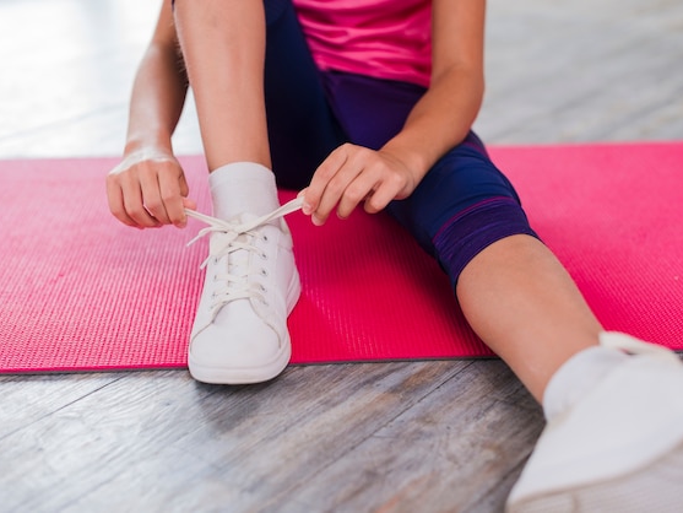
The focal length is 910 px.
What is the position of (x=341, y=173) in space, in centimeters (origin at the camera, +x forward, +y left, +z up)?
(91, 0, 8)

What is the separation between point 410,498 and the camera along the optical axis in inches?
30.2

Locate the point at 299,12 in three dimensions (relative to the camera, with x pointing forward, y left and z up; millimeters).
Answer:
(1330, 61, 357)

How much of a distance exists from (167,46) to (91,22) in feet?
6.10

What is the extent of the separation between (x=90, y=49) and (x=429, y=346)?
1.98 meters

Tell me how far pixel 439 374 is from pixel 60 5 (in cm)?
280

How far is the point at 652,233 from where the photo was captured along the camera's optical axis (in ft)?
4.13

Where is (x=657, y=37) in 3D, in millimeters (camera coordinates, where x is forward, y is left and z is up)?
(2684, -939, 649)

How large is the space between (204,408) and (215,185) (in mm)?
258

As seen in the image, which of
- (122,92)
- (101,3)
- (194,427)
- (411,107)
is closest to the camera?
(194,427)

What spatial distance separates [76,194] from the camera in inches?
57.7

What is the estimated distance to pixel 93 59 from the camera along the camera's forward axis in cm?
252

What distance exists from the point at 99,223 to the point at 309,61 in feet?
1.29

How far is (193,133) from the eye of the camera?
1886 mm

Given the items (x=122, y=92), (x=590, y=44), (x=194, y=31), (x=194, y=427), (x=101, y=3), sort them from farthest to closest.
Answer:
(x=101, y=3) → (x=590, y=44) → (x=122, y=92) → (x=194, y=31) → (x=194, y=427)

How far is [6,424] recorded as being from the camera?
34.7 inches

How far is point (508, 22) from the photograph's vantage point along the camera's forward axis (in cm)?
301

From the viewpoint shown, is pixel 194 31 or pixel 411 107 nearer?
pixel 194 31

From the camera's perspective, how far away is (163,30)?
1314mm

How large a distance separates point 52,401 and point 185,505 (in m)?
0.23

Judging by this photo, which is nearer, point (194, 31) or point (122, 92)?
point (194, 31)

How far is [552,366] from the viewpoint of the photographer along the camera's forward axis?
77 cm

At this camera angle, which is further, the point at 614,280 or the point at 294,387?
the point at 614,280
